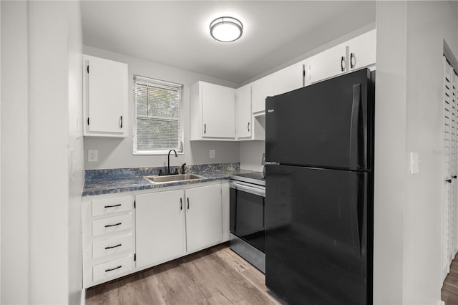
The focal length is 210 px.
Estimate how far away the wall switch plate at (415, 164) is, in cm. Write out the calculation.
Edges: (414, 152), (414, 173)
Real size: about 11.1 cm
Apparent size = 173 - 152 = 21 px
Distance = focal length * real size / apparent size = 210 * 11.1 / 21 = 111.0 cm
